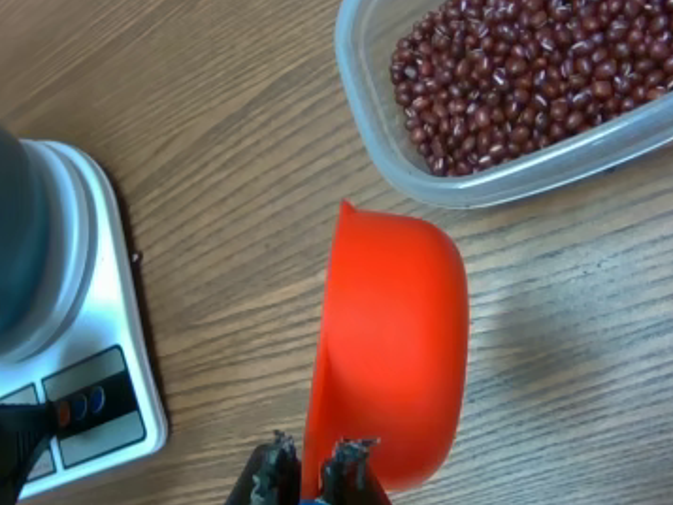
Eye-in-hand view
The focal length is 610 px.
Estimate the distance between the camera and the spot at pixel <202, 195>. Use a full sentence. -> From the lens, the spot at pixel <202, 195> is about 0.363 meters away.
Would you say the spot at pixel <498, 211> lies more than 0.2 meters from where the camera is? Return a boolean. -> true
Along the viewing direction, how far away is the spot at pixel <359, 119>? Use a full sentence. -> The distance from the camera to the spot at pixel <359, 119> is 0.239 meters.
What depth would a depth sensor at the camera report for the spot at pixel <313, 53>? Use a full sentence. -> From where the picture was taken, the spot at pixel <313, 53> is about 0.344 meters away.
